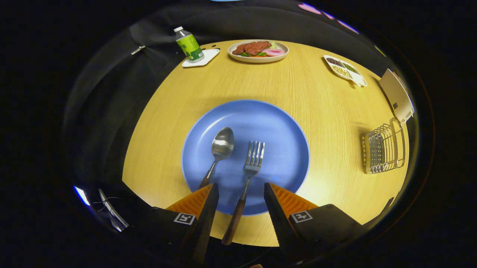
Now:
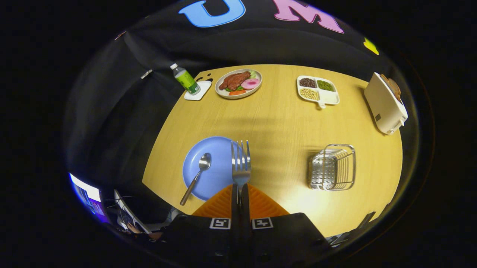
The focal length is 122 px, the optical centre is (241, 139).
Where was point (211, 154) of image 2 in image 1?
[232, 130]
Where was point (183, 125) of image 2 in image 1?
[181, 95]
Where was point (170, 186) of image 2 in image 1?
[161, 186]
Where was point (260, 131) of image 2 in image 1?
[303, 99]
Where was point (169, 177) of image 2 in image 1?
[159, 171]
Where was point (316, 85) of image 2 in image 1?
[343, 66]
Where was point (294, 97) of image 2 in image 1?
[327, 72]
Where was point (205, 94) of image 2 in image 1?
[212, 60]
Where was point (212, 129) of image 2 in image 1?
[229, 96]
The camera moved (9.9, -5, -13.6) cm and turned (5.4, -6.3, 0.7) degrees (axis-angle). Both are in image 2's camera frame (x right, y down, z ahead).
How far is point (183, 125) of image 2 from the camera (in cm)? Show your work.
Same point in image 1: (181, 95)
Lens distortion: too large to triangulate
Depth by eye ≈ 46.4 cm
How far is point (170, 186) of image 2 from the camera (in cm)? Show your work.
Same point in image 1: (161, 186)
Lens distortion: too large to triangulate
Depth by eye ≈ 34.9 cm
